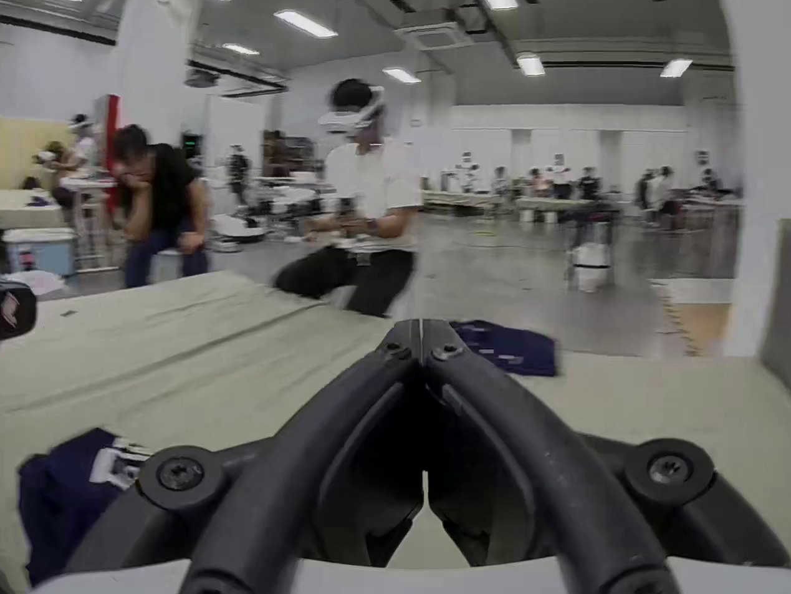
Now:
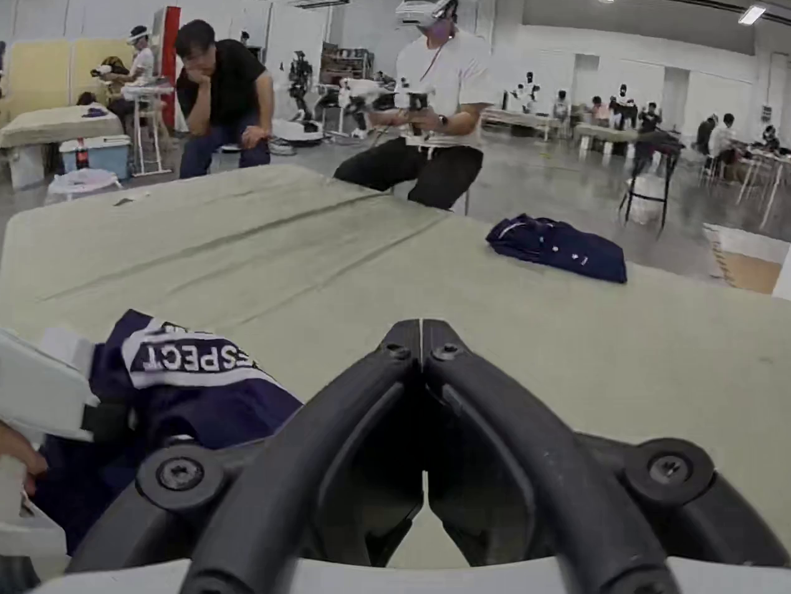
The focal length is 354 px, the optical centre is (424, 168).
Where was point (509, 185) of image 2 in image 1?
[454, 270]
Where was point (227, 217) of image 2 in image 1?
[169, 335]
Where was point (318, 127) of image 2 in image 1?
[260, 222]
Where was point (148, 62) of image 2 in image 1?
[90, 151]
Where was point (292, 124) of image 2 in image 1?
[233, 219]
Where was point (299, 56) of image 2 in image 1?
[237, 150]
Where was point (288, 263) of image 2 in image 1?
[229, 385]
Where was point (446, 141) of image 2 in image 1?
[378, 246]
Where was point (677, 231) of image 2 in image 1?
[628, 291]
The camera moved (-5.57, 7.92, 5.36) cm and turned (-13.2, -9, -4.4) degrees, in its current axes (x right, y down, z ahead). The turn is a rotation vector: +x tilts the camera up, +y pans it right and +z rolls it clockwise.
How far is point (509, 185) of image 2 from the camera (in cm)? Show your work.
Same point in image 1: (454, 270)
Lens distortion: small
Without the rotation = (454, 270) rotated by (13.2, 9, 4.4) degrees = (504, 191)
Shift in y = 191 - 185 = 6 px, too small to triangulate
Estimated depth ~ 354.1 cm
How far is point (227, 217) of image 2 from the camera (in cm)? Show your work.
Same point in image 1: (169, 335)
Lens distortion: too large to triangulate
Estimated depth ~ 82.9 cm
